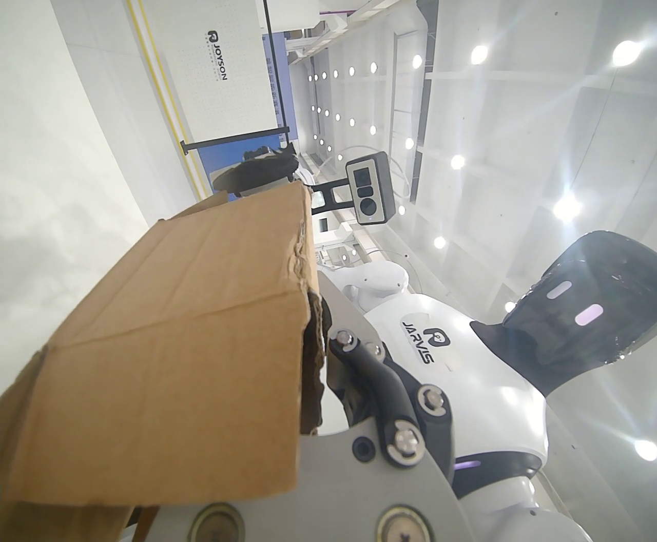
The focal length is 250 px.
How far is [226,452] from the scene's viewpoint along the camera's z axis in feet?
0.164

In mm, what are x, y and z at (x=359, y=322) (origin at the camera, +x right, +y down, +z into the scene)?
(18, 18, 95)

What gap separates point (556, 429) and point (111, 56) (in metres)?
5.640

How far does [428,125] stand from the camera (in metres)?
4.719

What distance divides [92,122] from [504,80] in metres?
4.888

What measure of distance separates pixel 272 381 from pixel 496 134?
5.112m

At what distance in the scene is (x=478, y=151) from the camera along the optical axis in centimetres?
402.8

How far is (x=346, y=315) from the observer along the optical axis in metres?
0.096

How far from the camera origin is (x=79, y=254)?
1.275ft

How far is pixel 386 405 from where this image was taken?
0.218 feet

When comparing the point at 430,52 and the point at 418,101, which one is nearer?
the point at 430,52

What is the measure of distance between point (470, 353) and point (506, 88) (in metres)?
4.790

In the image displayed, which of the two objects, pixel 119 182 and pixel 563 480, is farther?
pixel 563 480

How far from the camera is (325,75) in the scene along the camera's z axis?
20.166 feet

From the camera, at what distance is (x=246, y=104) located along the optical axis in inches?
94.05

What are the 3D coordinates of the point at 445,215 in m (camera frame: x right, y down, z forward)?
(2.728, -1.236, 5.017)

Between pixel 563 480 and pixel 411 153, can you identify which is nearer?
pixel 563 480

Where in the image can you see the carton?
(169, 333)
